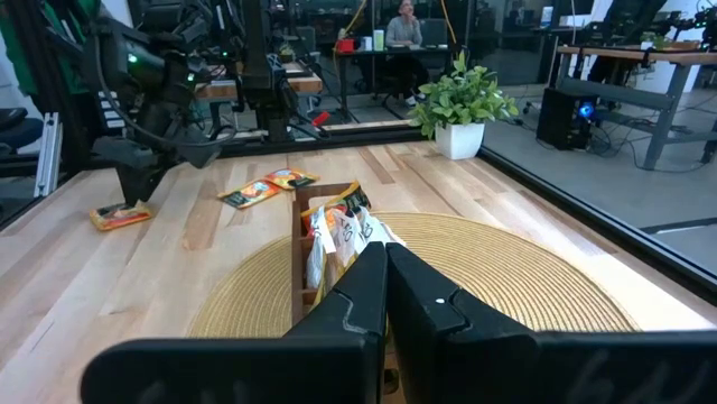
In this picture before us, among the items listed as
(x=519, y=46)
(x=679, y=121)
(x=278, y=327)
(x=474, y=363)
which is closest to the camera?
(x=474, y=363)

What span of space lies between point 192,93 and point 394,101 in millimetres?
3364

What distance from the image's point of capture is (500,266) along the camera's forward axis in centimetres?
36.7

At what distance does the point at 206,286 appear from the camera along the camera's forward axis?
0.35 metres

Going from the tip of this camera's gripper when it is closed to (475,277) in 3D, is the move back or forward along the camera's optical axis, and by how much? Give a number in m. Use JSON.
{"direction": "forward", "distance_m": 0.245}

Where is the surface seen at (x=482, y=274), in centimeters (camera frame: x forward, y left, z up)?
(35.7, -12.3, -7.0)

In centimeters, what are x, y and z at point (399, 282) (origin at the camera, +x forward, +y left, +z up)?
(8.6, -1.0, -1.9)

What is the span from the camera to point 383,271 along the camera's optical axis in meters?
0.08

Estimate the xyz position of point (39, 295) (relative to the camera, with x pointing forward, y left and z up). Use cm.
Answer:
(34.7, 30.6, -8.9)

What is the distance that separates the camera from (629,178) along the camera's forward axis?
2476 mm

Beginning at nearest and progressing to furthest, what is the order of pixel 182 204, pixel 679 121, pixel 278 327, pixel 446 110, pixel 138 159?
pixel 278 327 < pixel 138 159 < pixel 182 204 < pixel 446 110 < pixel 679 121

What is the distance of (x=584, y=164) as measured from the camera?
276.6cm

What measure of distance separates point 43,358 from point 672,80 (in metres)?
3.36

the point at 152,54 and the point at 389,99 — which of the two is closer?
the point at 152,54

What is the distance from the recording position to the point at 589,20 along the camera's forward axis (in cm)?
343.3

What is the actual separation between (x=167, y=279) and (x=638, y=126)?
353.2 centimetres

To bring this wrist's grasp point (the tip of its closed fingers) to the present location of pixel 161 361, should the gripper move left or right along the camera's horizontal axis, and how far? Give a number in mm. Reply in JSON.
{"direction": "left", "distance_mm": 29}

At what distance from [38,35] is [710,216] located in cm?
285.5

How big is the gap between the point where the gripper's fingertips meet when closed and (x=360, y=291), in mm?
37

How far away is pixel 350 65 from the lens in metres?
3.50

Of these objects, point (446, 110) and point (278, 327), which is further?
point (446, 110)

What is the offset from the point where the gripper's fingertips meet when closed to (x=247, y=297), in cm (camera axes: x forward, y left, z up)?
(22.8, 11.3, -6.9)

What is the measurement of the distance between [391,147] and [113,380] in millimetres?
735

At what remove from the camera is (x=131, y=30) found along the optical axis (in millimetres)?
411

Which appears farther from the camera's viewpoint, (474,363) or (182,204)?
(182,204)

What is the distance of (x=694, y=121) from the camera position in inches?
110.88

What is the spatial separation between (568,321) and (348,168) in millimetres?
429
